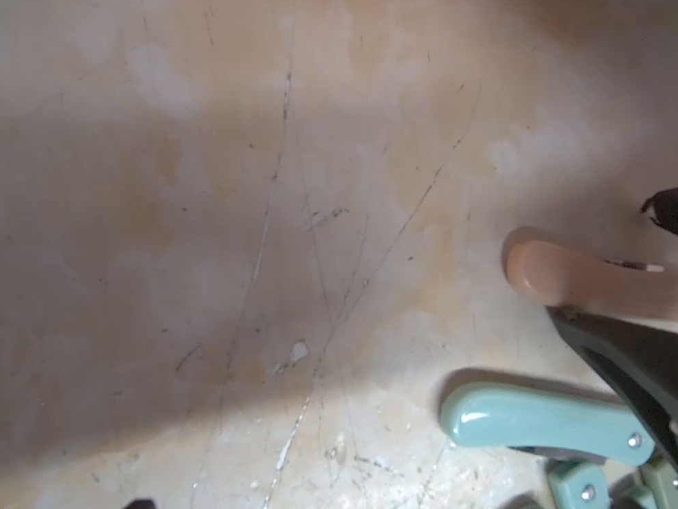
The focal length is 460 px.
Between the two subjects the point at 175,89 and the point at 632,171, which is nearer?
the point at 175,89

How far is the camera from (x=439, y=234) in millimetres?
175

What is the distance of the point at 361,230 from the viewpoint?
6.59 inches

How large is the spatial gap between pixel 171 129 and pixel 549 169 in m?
0.14

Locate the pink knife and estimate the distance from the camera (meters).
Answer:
(591, 280), 0.181 meters

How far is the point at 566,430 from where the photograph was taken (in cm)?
17.6

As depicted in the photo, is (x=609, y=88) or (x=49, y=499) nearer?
(x=49, y=499)

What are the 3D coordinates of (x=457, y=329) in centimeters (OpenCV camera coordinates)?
(4.7, 2.7, 17.5)

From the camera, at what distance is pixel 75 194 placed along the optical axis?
0.15 metres

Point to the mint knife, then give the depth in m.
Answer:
[540,425], 0.173 m

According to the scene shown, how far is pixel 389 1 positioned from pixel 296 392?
0.452 feet

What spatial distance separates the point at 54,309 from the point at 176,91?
7.3 centimetres

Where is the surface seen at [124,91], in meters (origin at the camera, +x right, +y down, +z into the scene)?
(-0.066, -0.048, 0.151)

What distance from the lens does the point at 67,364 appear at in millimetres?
145

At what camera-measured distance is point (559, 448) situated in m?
0.18

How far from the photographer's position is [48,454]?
0.14m

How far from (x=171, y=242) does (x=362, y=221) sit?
6.4 cm

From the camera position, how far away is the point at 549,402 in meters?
0.17

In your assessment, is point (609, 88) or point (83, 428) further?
point (609, 88)
